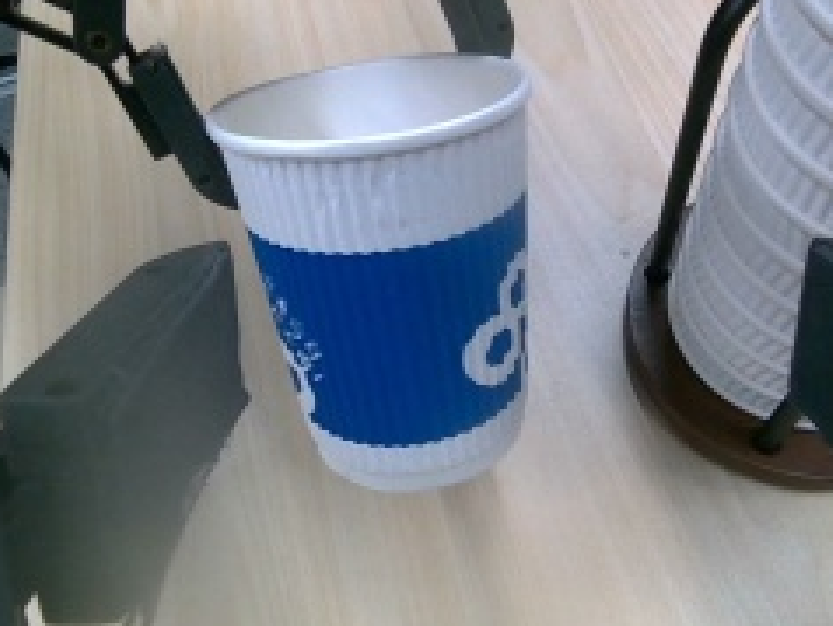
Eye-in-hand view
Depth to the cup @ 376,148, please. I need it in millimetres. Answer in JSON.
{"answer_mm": 138}

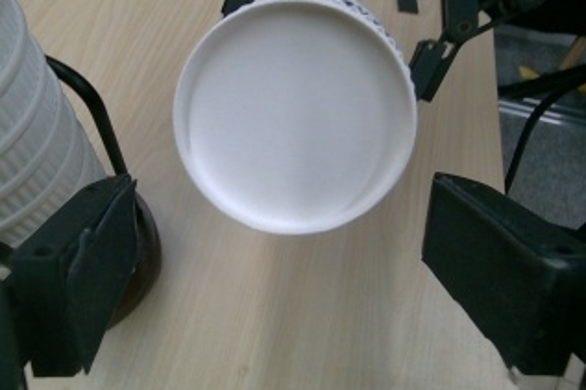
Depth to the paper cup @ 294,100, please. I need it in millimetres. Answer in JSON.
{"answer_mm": 100}

